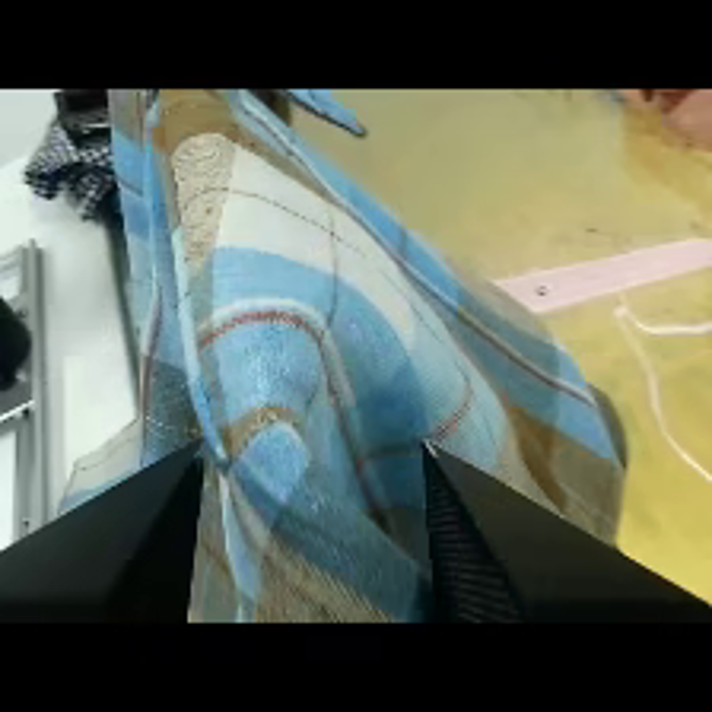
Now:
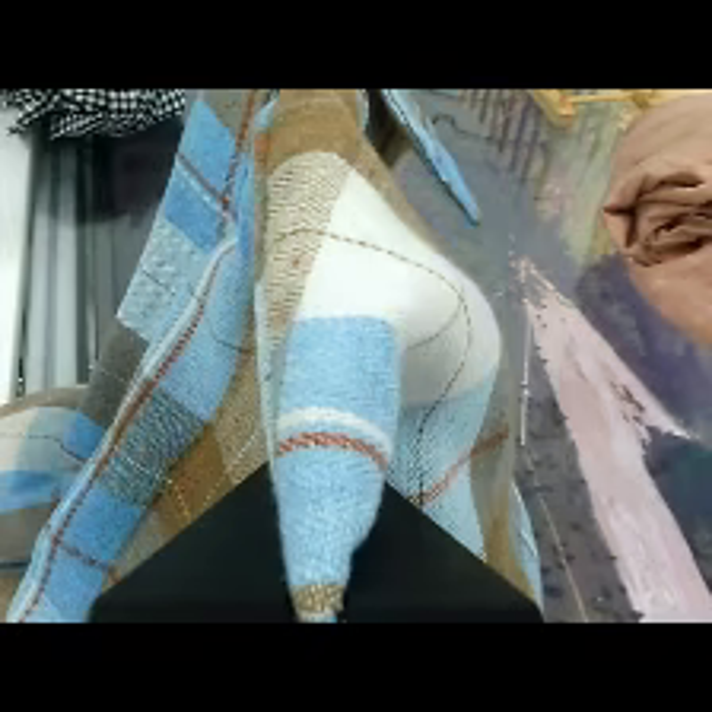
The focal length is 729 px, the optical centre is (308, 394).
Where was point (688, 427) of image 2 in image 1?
out of view
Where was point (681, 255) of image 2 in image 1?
out of view
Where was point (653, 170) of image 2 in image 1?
out of view
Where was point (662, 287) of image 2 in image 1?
out of view
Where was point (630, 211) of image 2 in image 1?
out of view
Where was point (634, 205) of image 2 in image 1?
out of view
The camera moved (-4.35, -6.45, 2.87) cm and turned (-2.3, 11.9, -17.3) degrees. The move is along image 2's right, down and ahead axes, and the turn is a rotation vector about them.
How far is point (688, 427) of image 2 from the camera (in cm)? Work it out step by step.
In image 1: out of view, so can't triangulate
Depth by eye ≈ 48.6 cm
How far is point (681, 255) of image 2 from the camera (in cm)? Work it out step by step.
In image 1: out of view, so can't triangulate
Depth by eye ≈ 59.7 cm
